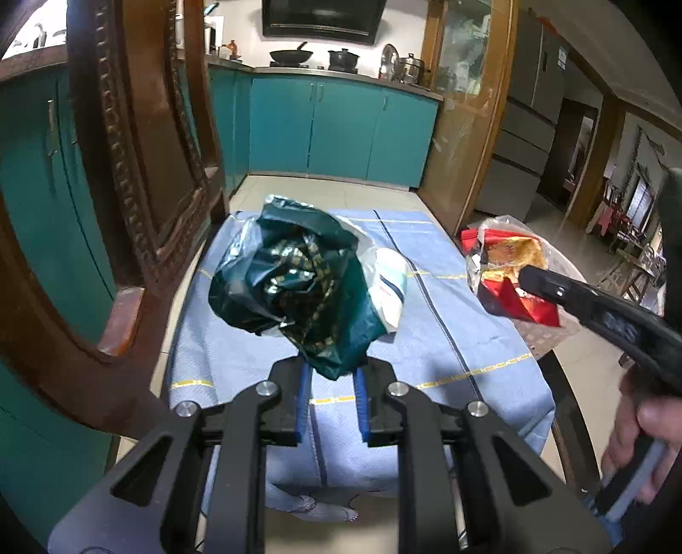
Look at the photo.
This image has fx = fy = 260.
**Question:** Estimate, in the real 3D scene, the distance from point [430, 148] to point [186, 223]. Answer in millimetres. Use a full sentence.
**Answer:** A string stretched from point [430, 148] to point [186, 223] would measure 1885 mm.

**Question:** What is the depth value of point [186, 223]? Answer in millimetres. Use a full sentence.
**Answer:** The image puts point [186, 223] at a depth of 238 mm.

**Question:** Camera distance of point [533, 333]? Answer in millimetres. Use a full sentence.
**Answer:** Seen from the camera, point [533, 333] lies at a depth of 300 mm.

**Question:** How far is point [441, 308] from me, looking through this camera? Answer in millimetres. Use a full sentence.
**Answer:** The estimated depth of point [441, 308] from the camera is 308 mm.

**Question:** Which of point [186, 294] or point [427, 108] is the shorter distance from the camera? Use a full sentence.
**Answer:** In the comparison between point [186, 294] and point [427, 108], the closer to the camera is point [186, 294].

**Question:** How distant is point [381, 78] from point [533, 333]? Answer in millimetres. Use a full sentence.
**Answer:** The actual distance between point [533, 333] and point [381, 78] is close to 2038 mm.

